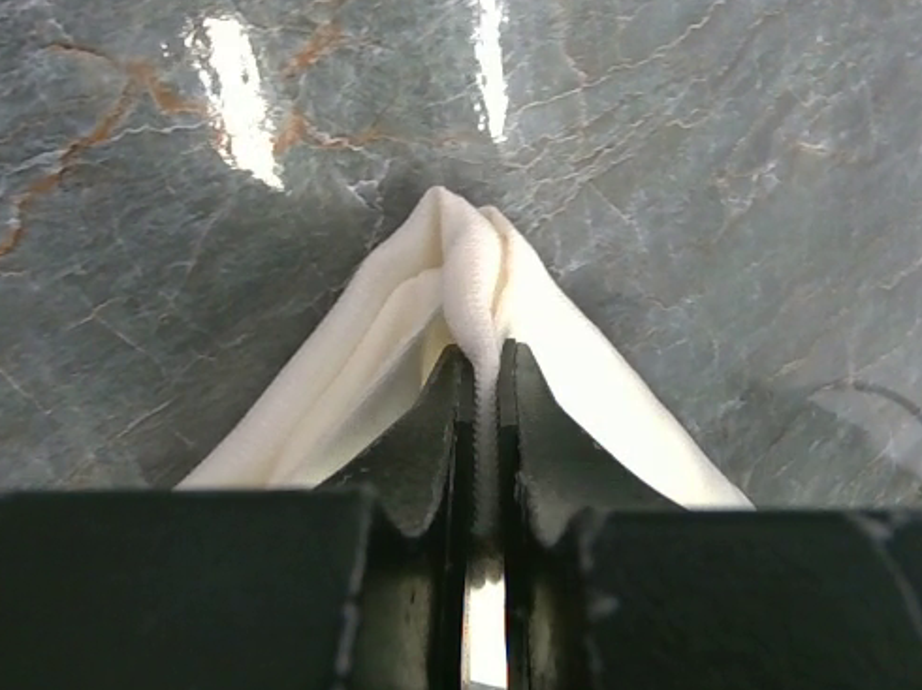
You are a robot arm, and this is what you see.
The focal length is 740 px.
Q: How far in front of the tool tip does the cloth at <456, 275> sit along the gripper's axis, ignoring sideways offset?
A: About 6 mm.
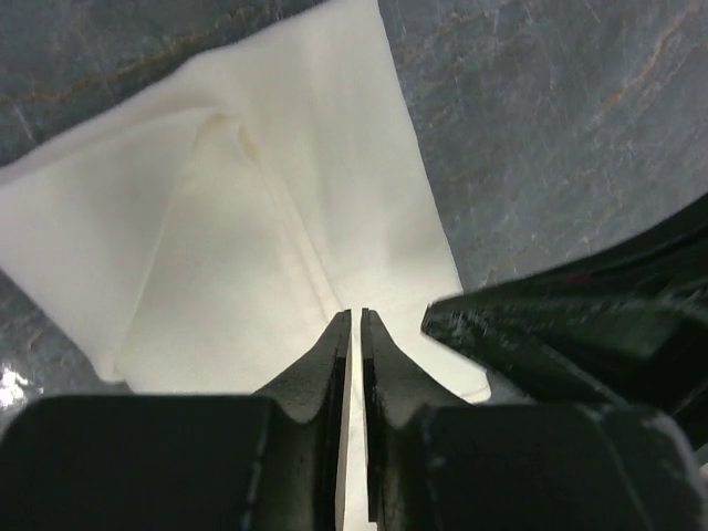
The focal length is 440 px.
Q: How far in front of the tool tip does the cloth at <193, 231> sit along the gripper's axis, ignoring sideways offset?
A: About 29 mm.
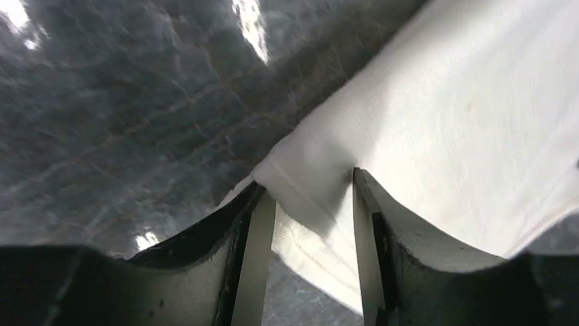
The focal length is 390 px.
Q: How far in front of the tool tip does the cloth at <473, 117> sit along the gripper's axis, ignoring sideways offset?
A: About 41 mm.
